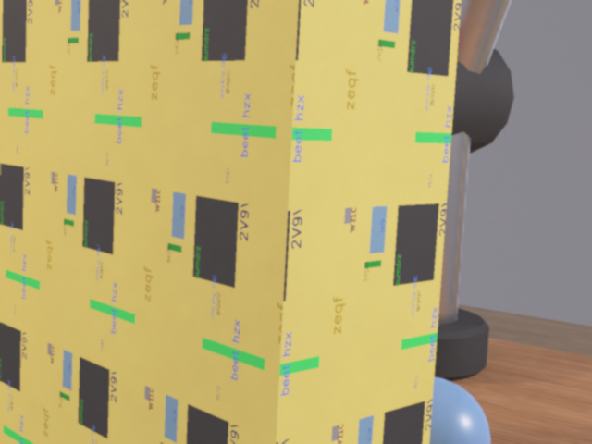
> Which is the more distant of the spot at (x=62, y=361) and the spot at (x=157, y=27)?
The spot at (x=62, y=361)
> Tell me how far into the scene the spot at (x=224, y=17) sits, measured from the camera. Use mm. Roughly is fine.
210mm
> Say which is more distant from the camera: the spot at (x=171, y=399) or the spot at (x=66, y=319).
The spot at (x=66, y=319)
